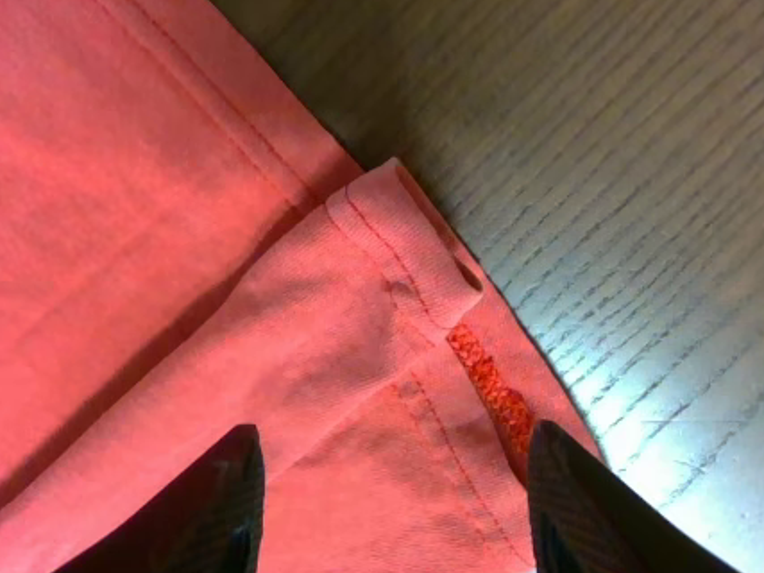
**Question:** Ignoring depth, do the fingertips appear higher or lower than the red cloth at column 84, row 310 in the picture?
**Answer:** lower

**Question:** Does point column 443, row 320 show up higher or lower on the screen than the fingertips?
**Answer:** higher

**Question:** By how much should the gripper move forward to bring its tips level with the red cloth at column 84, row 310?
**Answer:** ~6.0 cm

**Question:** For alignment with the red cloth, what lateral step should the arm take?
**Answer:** left: 8.1 cm

